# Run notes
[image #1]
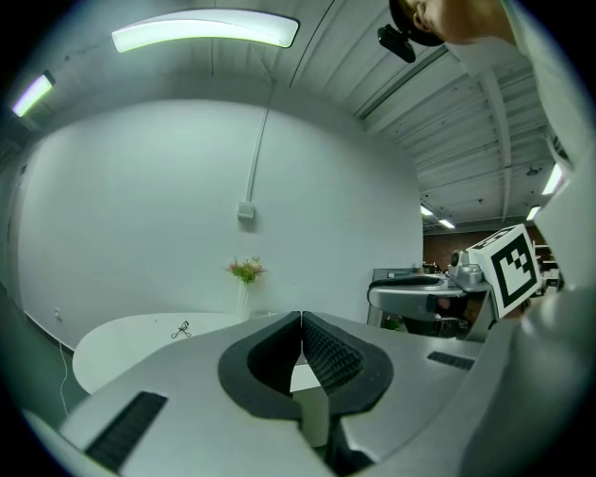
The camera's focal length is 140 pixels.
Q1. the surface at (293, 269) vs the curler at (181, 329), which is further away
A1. surface at (293, 269)

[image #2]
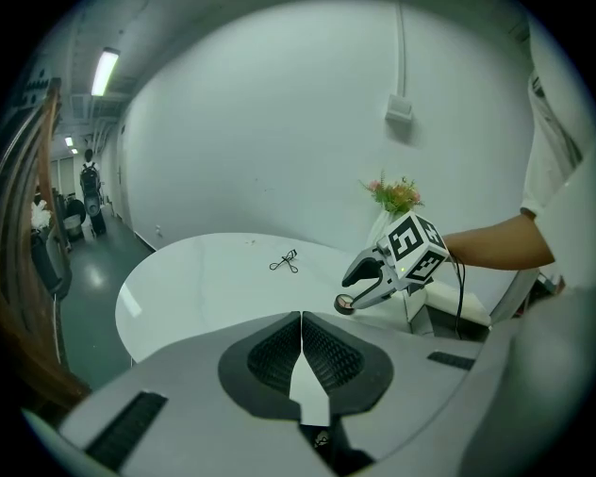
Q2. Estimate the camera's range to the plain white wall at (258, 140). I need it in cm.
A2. 55.2

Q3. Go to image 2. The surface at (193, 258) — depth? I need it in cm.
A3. 36.3

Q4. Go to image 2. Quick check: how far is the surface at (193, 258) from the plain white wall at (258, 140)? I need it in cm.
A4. 54.5

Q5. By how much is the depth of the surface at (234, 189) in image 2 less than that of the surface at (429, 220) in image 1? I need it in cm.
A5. 263.0

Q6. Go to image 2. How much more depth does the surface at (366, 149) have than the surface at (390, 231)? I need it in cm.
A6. 22.8

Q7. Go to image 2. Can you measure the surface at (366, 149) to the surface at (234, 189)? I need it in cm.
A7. 61.7

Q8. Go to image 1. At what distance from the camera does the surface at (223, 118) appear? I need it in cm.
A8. 75.7

